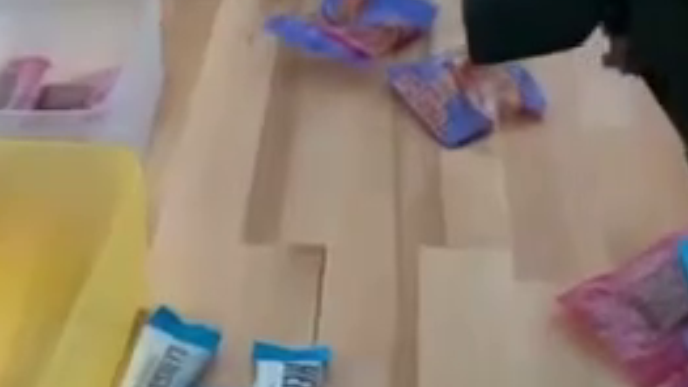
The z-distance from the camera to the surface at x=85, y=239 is 16.0 inches.
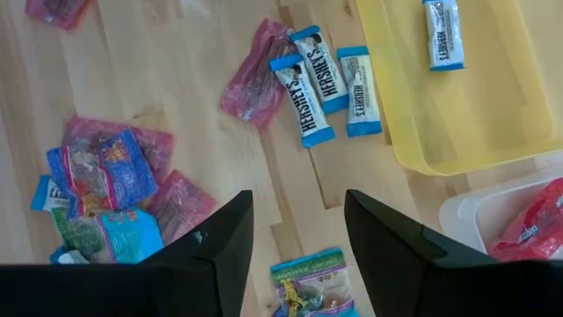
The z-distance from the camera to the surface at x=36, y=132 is 11.6 inches.
